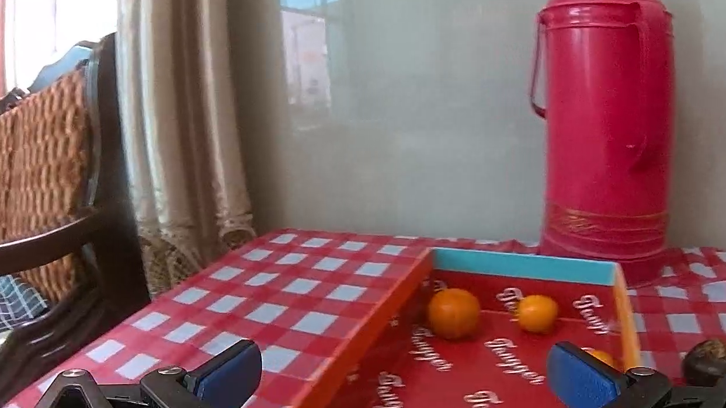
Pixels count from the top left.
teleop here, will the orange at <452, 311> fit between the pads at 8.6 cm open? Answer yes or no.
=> yes
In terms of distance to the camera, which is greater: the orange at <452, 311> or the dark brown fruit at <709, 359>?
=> The orange lies farther out.
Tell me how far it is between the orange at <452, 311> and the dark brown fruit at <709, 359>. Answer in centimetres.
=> About 19.8 cm.
